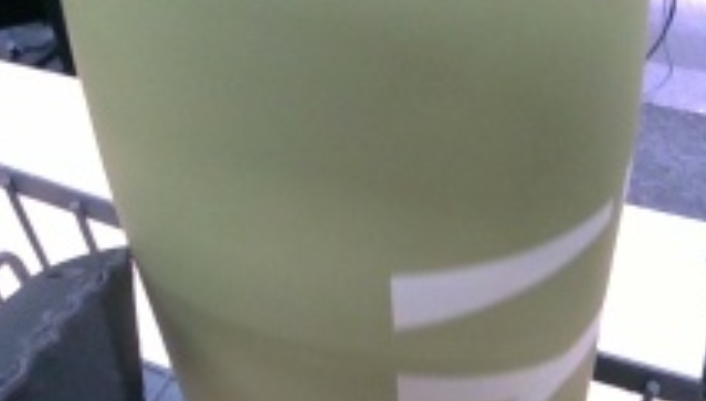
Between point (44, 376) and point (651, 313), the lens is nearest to point (44, 376).
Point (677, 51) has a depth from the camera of 64 in.
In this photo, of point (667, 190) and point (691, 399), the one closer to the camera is point (691, 399).
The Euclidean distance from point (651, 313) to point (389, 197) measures 11 in.
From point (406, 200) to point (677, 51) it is 69 in.
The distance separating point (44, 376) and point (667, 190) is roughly 57 in.
